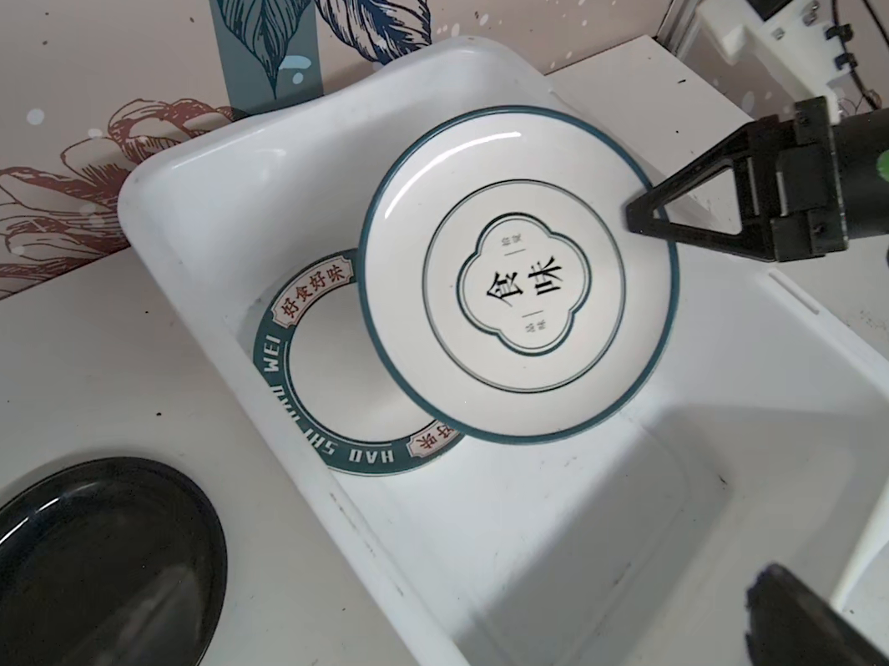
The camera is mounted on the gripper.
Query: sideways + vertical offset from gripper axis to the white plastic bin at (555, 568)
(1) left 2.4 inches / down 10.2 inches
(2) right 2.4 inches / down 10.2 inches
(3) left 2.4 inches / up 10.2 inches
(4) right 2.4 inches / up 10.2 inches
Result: (2) right 2.4 inches / down 10.2 inches
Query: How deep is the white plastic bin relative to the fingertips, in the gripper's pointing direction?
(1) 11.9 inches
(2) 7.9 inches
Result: (2) 7.9 inches
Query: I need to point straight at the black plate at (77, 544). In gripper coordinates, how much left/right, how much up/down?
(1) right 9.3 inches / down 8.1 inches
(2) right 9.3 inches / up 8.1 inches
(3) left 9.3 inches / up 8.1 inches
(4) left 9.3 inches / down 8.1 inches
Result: (4) left 9.3 inches / down 8.1 inches
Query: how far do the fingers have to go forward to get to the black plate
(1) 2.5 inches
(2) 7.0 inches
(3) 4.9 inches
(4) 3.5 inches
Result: (2) 7.0 inches
